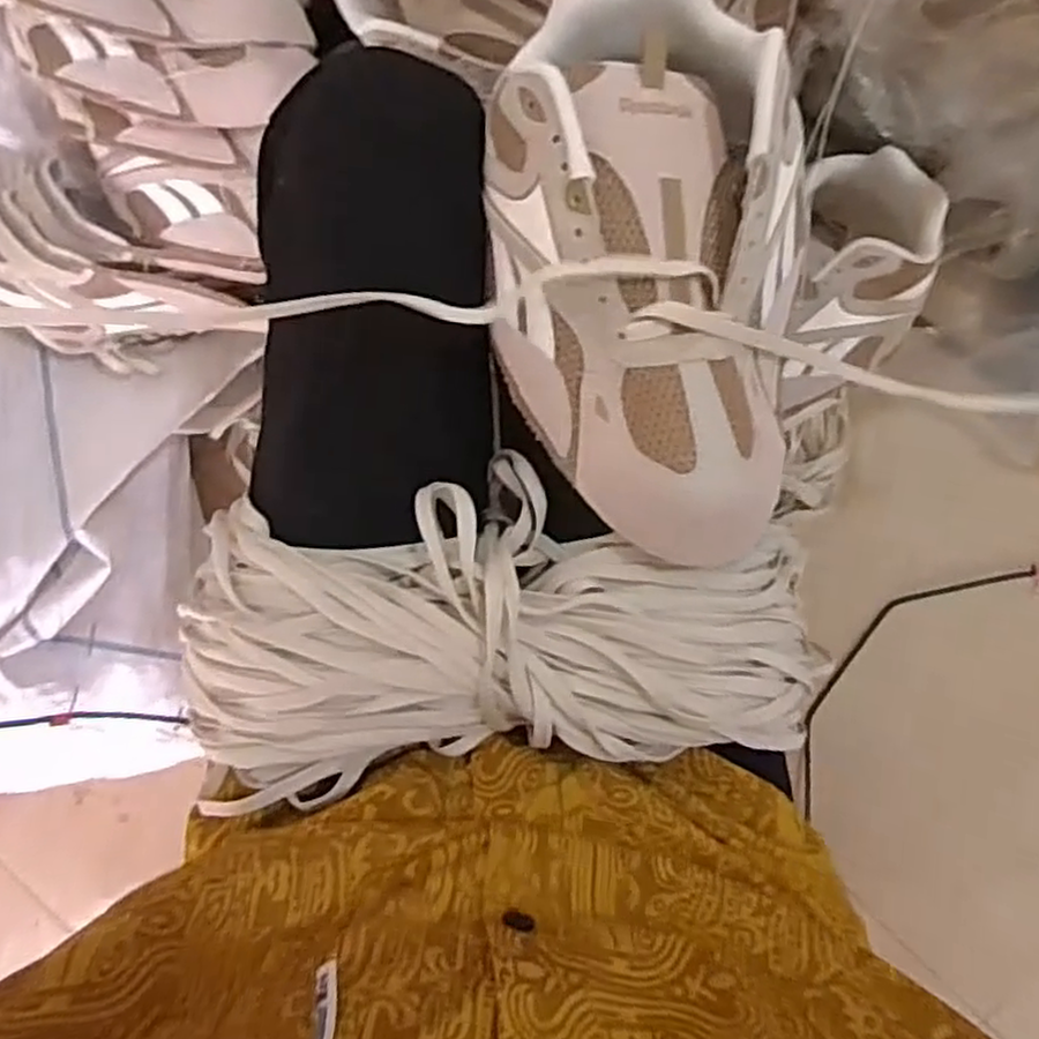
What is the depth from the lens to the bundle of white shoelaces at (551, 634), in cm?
40.7
